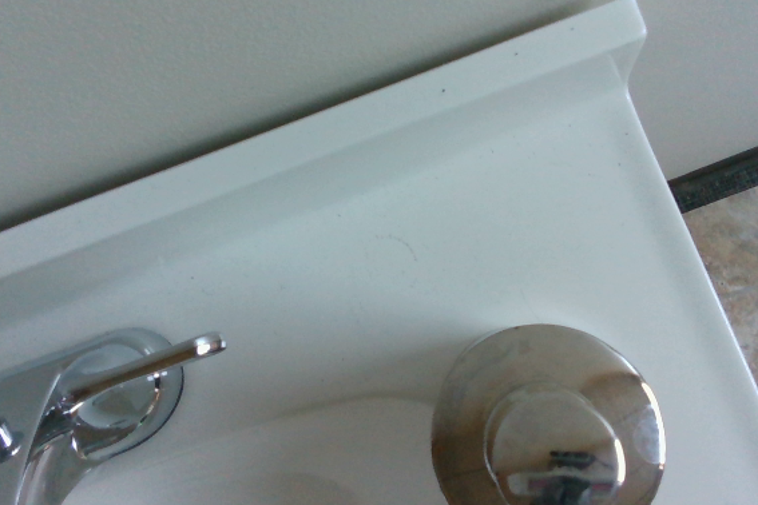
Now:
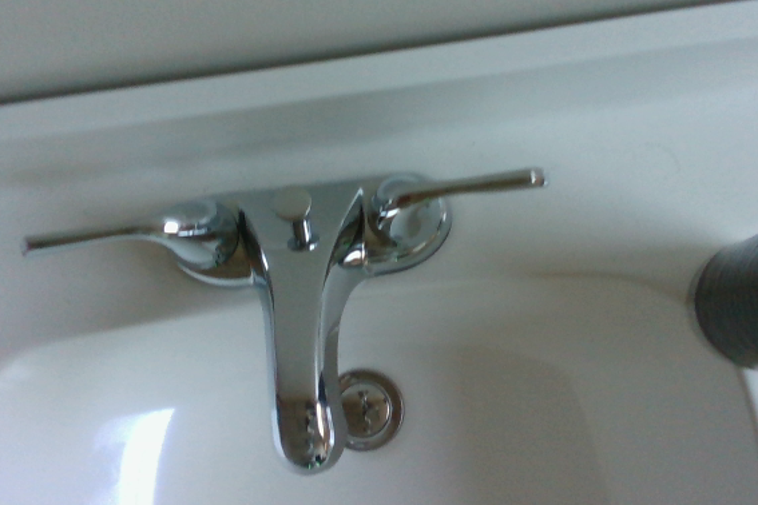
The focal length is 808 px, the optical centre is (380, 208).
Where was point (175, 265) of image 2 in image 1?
out of view
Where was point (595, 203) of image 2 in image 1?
[334, 316]
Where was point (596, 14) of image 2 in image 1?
[261, 127]
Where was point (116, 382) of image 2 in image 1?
out of view
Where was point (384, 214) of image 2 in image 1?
[66, 410]
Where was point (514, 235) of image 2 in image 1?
[254, 373]
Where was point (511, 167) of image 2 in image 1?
[238, 296]
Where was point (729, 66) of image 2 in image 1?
[428, 145]
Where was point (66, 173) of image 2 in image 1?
out of view
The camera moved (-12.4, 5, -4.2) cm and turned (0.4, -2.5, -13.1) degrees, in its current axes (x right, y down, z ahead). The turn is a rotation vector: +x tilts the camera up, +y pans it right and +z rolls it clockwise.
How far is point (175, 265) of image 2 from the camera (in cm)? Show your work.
In image 1: out of view, so can't triangulate
Depth ≈ 41.9 cm
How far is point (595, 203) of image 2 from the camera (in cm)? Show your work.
In image 1: (334, 316)
Lens distortion: small
With the camera's turn undone = (334, 316) rotated by (-0.4, 2.5, 13.1) degrees = (345, 312)
Shift in x = 345 - 595 = -250 px
Pixels from centre = 345 - 380 = -35 px
Depth = (focal length × move right - pixels from centre × move ahead) / shift = (808 × (-12.4) - (-35) × (-4.2)) / (-250) = (-10019.2 - 147) / (-250) = -10166.2 / (-250) = 40.7 cm
